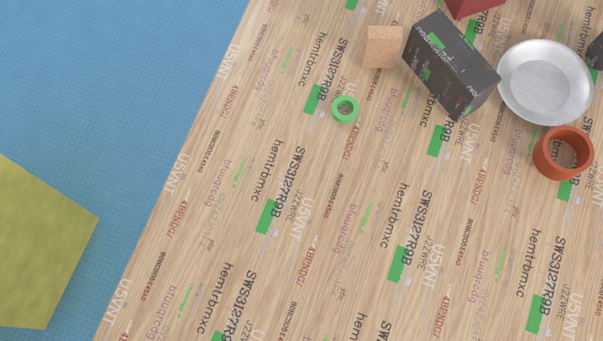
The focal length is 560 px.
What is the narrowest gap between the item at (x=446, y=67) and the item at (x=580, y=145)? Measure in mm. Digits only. 122
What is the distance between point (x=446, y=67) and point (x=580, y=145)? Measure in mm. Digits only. 296
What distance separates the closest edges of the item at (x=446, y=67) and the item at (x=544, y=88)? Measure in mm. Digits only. 31
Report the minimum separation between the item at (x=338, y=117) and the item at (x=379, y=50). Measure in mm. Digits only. 75
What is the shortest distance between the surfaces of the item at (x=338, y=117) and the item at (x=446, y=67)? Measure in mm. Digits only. 137
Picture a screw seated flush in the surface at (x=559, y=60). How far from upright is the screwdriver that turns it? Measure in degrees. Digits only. 26
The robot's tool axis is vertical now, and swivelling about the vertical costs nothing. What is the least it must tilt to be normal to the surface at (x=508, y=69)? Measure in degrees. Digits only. 25
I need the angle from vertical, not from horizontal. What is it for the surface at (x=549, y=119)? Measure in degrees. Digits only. 61
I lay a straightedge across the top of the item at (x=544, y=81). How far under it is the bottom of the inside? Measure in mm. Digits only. 21
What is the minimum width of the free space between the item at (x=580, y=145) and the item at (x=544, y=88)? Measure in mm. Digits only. 9
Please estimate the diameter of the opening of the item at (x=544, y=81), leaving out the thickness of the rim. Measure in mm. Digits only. 182
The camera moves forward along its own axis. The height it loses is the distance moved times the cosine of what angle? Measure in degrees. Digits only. 18
